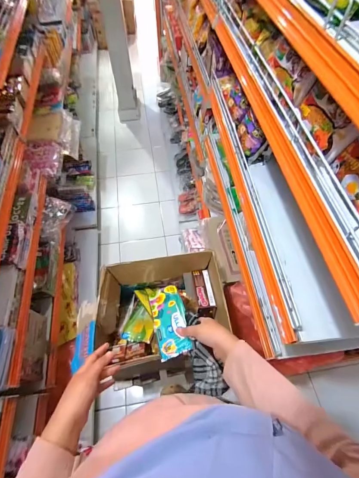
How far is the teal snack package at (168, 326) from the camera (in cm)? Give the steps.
Endpoints: (162, 287), (177, 357)
Physical span ≈ 18.1 cm
Apparent span = √((177 − 162)² + (357 − 287)²) = 72 px
Focal length ≈ 250 px
Depth = focal length × physical span / apparent span = 250 × 18.1 / 72 = 62.8 cm
